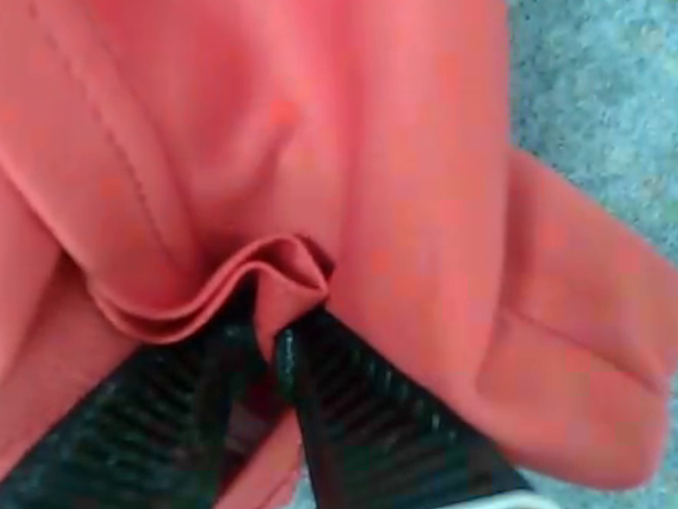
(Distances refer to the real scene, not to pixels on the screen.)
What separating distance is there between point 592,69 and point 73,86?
0.286 ft

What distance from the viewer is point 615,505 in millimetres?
150

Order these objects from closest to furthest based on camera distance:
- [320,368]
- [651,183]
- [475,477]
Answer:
[475,477] → [320,368] → [651,183]

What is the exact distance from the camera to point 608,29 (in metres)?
0.120

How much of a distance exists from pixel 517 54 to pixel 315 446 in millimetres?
72

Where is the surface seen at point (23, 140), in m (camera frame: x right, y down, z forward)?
(-0.049, -0.018, 0.106)

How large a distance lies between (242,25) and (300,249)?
3.8 centimetres

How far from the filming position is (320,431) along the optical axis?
9.7 centimetres

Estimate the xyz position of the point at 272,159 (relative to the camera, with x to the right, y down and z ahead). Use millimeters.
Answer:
(-11, -16, 117)

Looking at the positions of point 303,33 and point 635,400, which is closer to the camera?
point 303,33

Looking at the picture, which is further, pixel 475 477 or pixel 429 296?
pixel 429 296

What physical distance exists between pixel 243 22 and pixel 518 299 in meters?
0.068

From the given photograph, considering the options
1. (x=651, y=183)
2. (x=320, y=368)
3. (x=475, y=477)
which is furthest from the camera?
(x=651, y=183)

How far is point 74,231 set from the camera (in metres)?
0.112

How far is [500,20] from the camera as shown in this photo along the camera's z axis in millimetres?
109

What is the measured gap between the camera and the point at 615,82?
0.123m

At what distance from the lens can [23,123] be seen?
0.106 metres

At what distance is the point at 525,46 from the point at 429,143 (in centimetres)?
2.7

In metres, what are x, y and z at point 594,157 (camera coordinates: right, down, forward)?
(0.046, -0.017, 0.127)

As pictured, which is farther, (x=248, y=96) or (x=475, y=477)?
(x=248, y=96)

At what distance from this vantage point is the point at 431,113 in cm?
10.7

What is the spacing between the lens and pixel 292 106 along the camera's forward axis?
0.114 meters
